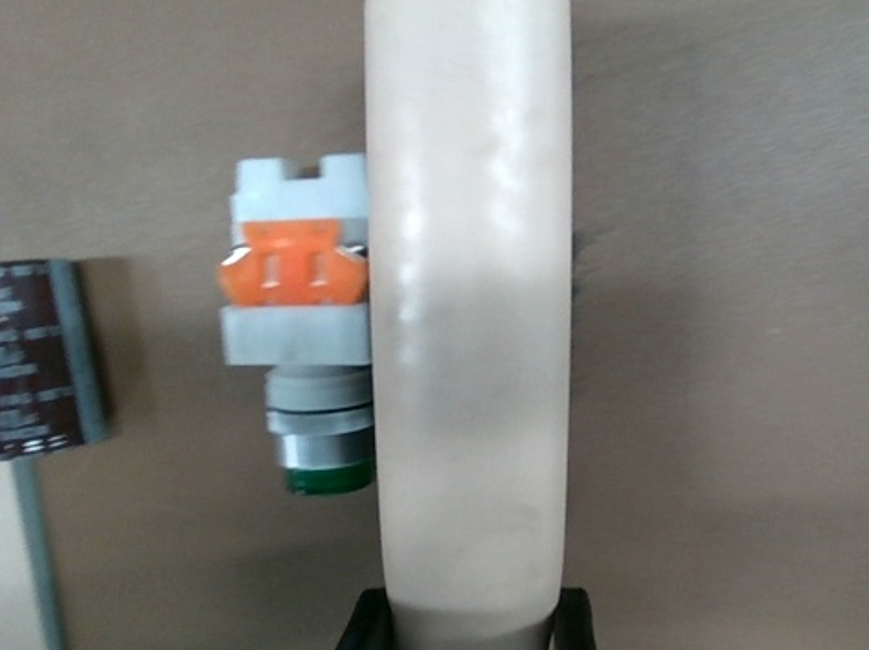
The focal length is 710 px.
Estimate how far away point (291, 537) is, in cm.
20.7
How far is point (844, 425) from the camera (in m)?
0.179
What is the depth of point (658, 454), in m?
0.187
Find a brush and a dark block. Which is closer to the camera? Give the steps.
Brush: pixel (471, 292), depth ≈ 12.7 cm
Dark block: pixel (21, 357), depth ≈ 18.7 cm
Depths: 12.7 < 18.7
Closer to the camera: brush
